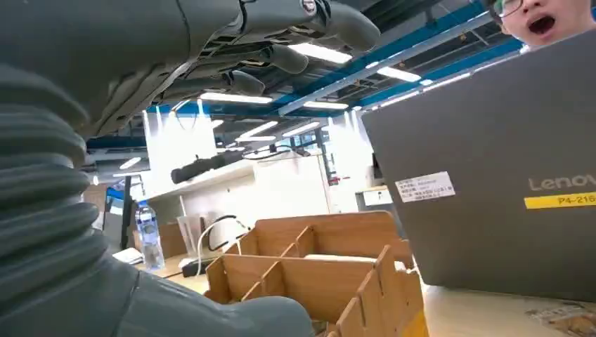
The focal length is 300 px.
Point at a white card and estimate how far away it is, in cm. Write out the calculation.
Location: (431, 186)
Endpoints: (399, 193), (451, 182)
Size in the image = √((451 - 399)² + (193 - 182)²) = 53 px
Actual size ≈ 6.0 cm
Depth = focal length × actual size / size in the image = 300 × 6.0 / 53 = 34.0 cm
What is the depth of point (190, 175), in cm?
82.1
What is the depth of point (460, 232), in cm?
34.1
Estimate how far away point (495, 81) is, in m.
0.270
